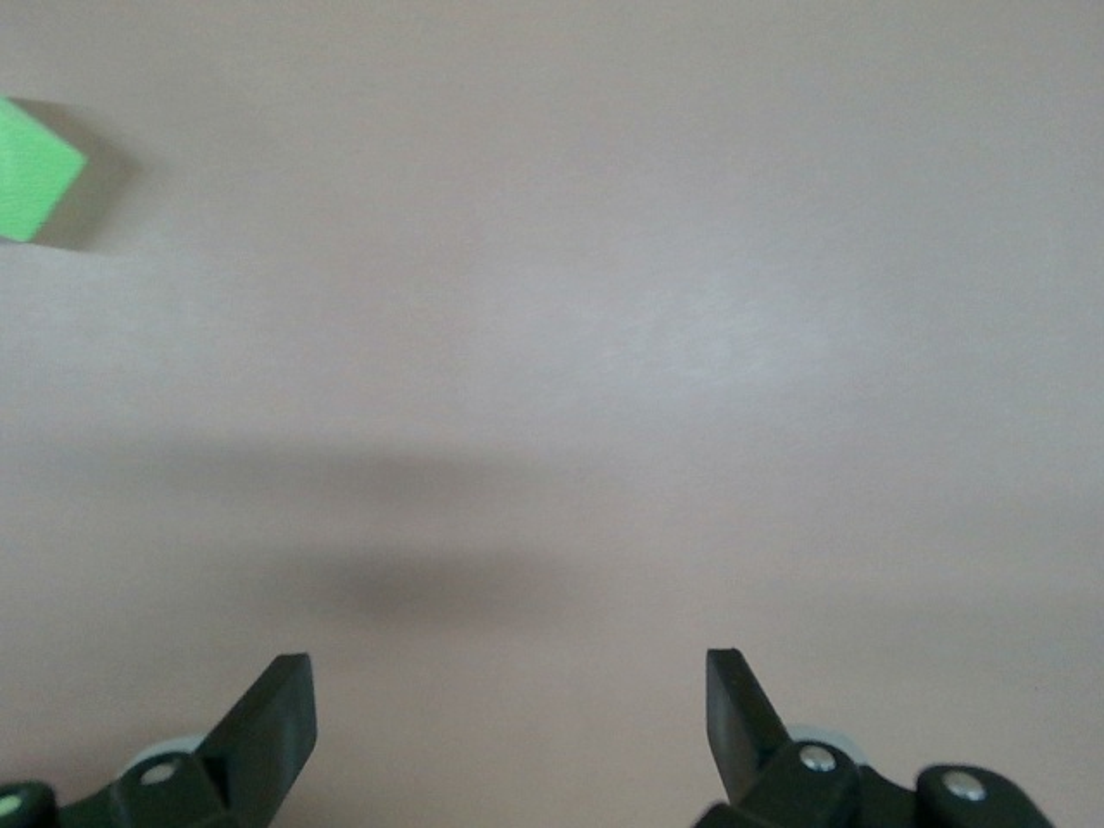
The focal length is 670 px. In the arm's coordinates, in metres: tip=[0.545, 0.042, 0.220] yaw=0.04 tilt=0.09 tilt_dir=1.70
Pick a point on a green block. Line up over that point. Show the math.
Green block: pixel (40, 164)
Spot straight below the gripper: (537, 509)
Offset right in the image ≈ -0.269 m
Offset up in the image ≈ 0.197 m
Image right, in the arm's axes = (cos(yaw), sin(yaw)) = (cos(0.04), sin(0.04)) = (0.999, 0.040)
Image up, in the arm's axes = (-sin(yaw), cos(yaw)) = (-0.040, 0.999)
Move = offset right · image right + offset up · image up = -0.269 · (0.999, 0.040) + 0.197 · (-0.040, 0.999) = (-0.277, 0.186) m
Target = tip + move = (0.545, 0.042) + (-0.277, 0.186) = (0.268, 0.228) m
Length of the move = √((-0.277)² + 0.186²) = 0.334 m
Lined up before moving (within 0.02 m)? 0.334 ≥ 0.02, so no
